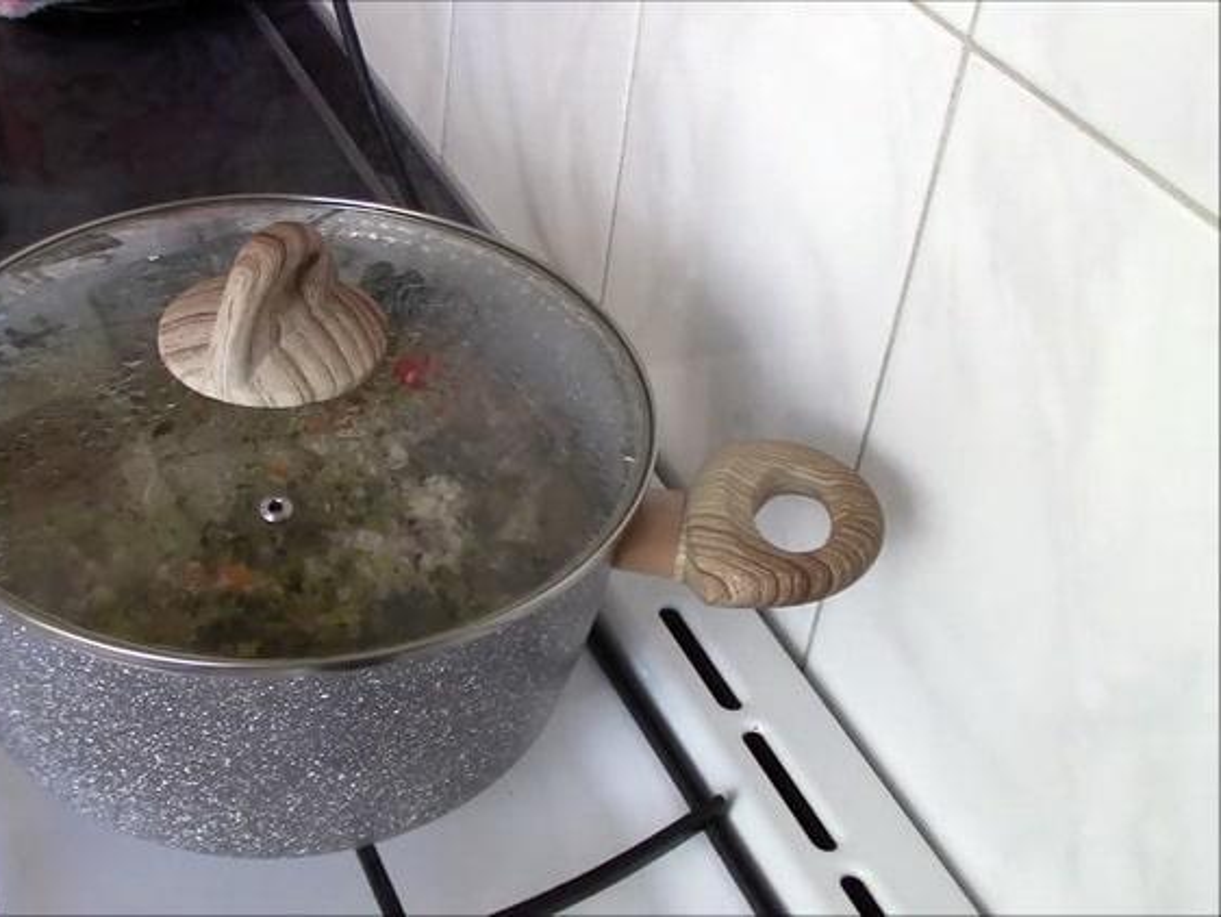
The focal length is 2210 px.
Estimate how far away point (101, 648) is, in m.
0.63
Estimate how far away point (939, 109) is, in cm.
65.1
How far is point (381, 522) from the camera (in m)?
0.68
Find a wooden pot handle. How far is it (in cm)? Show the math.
Pixel: (733, 533)
Endpoints: (618, 546), (880, 516)
Span in the image = sqrt((880 - 618)^2 + (546 - 516)^2) = 264 px
True span ≈ 8.2 cm
Distance = focal length * true span / span in the image = 2210 * 8.2 / 264 = 68.6 cm
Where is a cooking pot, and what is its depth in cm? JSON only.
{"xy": [277, 500], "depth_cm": 67.9}
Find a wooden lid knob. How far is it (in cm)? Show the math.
Pixel: (274, 327)
Endpoints: (157, 342), (383, 313)
Span in the image = sqrt((383 - 157)^2 + (342 - 313)^2) = 228 px
True span ≈ 7.2 cm
Distance = focal length * true span / span in the image = 2210 * 7.2 / 228 = 69.8 cm
